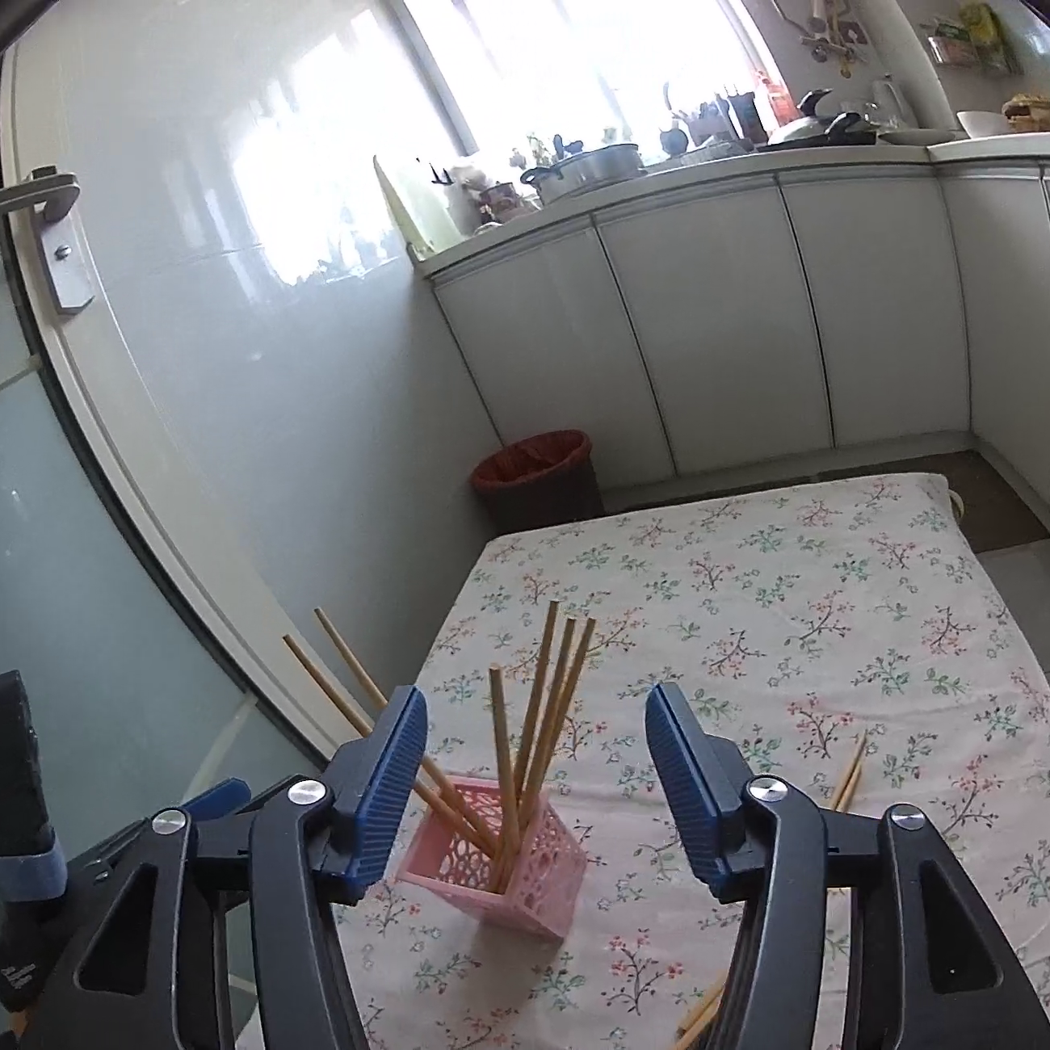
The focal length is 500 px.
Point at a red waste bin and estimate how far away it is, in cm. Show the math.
Pixel: (537, 483)
Edge pixels: (476, 492), (594, 470)
Apparent size = sqrt((594 - 476)^2 + (492 - 470)^2) = 120 px
Actual size: about 23.8 cm
Distance = focal length * actual size / apparent size = 500 * 23.8 / 120 = 99.2 cm
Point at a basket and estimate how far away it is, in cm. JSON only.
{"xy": [537, 902], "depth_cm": 23.8}
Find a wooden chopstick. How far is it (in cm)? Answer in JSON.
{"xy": [447, 789], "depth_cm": 27.9}
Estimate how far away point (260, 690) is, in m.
0.392
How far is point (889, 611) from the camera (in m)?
0.360
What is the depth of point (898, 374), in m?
0.840
